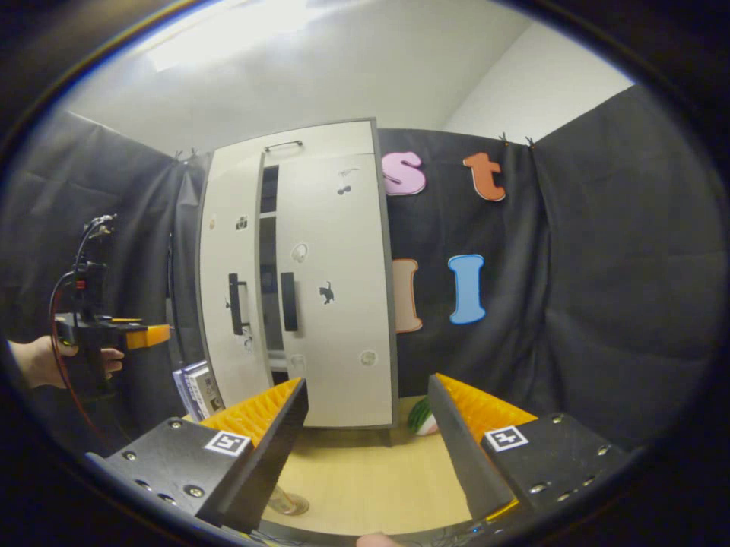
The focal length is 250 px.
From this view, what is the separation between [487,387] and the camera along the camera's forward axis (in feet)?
2.934

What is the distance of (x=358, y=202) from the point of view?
0.557 m

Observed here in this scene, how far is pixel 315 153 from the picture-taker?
57.9cm

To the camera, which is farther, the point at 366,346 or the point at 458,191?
the point at 458,191

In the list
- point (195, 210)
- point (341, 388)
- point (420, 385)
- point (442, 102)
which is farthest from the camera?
point (442, 102)

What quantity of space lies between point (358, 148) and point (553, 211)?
36.65 inches

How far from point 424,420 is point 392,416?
0.171 m

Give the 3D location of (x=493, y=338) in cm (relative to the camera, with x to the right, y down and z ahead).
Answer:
(54.2, 30.8, 89.2)

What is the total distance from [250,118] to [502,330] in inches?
109.46

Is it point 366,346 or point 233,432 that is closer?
point 233,432

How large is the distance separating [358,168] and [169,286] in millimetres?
831

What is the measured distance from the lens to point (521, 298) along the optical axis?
0.884 meters

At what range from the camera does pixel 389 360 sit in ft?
1.769

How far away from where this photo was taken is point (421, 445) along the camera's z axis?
56.5 centimetres

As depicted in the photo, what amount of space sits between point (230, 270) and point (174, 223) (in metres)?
0.586

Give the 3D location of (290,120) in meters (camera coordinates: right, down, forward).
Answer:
(-0.750, -1.780, 1.934)

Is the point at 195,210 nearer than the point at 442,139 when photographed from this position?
Yes

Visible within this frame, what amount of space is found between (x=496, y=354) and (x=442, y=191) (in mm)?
820

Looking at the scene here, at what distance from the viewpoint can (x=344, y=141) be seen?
0.582 meters

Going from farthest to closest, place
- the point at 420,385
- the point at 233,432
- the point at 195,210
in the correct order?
the point at 420,385 → the point at 195,210 → the point at 233,432

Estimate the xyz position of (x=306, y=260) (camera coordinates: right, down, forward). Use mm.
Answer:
(-136, -35, 551)

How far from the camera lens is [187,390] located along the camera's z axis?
1.898 feet

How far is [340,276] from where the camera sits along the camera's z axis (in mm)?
548
